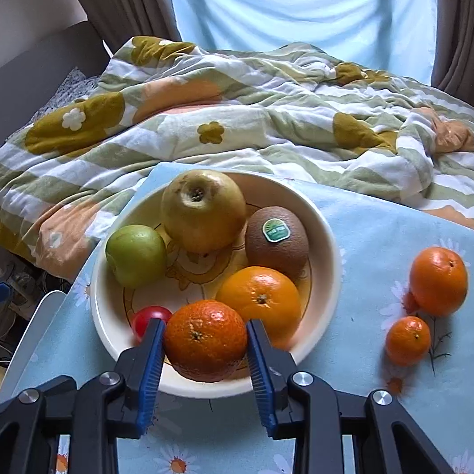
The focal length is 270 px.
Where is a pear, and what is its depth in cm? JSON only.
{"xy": [203, 209], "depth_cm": 20.0}
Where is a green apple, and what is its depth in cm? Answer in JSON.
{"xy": [136, 255], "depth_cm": 20.5}
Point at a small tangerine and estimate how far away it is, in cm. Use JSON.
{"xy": [408, 340], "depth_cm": 14.2}
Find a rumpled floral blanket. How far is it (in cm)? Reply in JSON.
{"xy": [247, 124], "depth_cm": 59.1}
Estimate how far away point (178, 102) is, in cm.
69.3
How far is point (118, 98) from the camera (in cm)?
67.0
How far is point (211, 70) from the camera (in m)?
0.646
